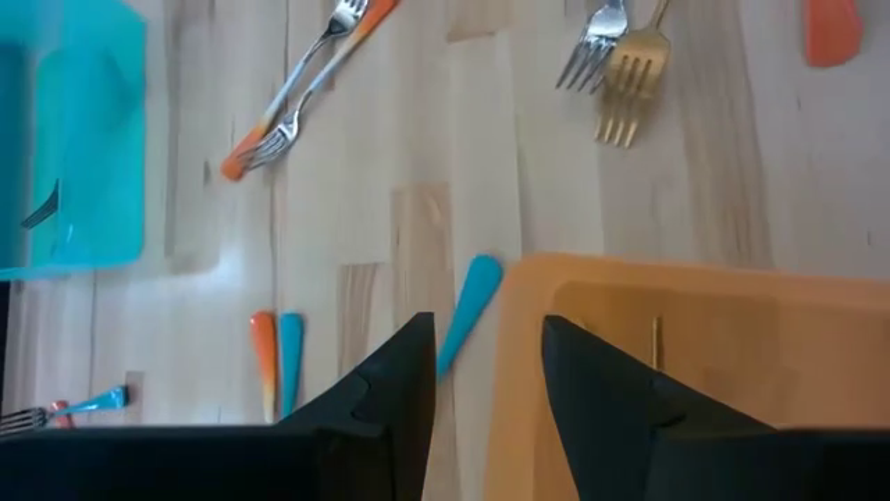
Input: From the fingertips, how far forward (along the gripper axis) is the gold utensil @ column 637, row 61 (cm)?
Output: about 16 centimetres
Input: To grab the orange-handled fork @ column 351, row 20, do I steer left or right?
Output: left
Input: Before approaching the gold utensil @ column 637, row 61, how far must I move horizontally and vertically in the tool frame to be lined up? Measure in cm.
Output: 9 centimetres to the right / 7 centimetres up
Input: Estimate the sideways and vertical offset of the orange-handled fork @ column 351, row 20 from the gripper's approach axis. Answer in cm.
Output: 8 centimetres to the left / 10 centimetres up
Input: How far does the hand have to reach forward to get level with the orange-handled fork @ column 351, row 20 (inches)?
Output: about 10 inches
